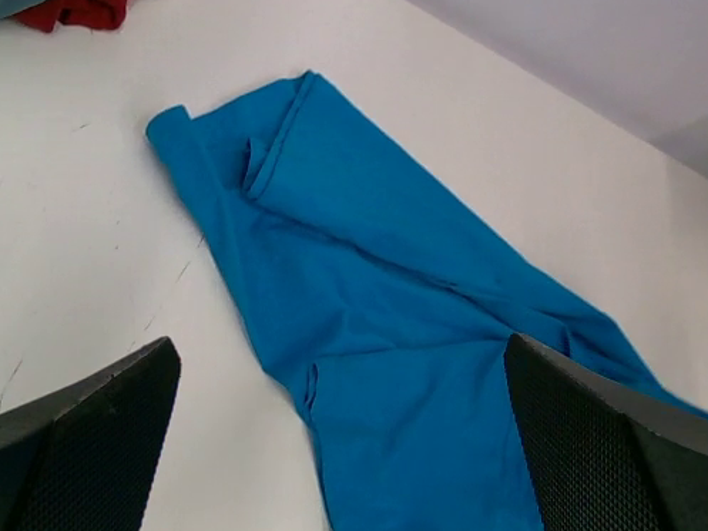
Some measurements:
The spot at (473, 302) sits 46.6 centimeters from the camera.
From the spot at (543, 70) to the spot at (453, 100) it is 17.4 centimeters.
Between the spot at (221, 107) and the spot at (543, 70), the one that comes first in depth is the spot at (221, 107).
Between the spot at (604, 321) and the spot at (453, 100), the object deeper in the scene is the spot at (453, 100).
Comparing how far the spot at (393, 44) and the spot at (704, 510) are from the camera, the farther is the spot at (393, 44).
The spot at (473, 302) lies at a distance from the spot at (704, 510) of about 40.1 centimeters.
